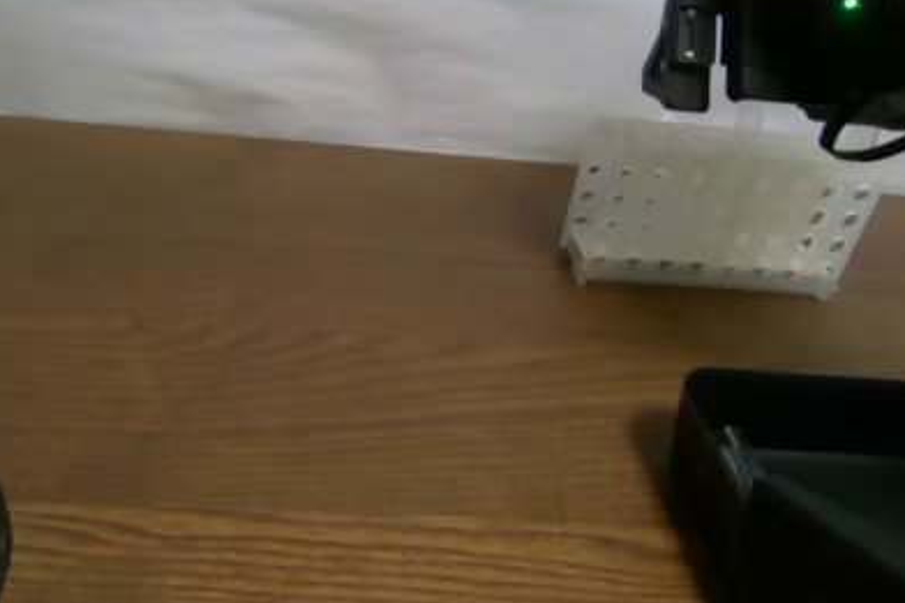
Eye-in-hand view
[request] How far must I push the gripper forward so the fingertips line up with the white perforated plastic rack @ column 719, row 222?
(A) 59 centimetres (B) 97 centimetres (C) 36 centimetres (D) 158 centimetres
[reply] (C) 36 centimetres
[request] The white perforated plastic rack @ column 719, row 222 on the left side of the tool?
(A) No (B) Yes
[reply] (A) No
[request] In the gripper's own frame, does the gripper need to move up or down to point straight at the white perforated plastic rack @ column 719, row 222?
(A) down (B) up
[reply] (A) down
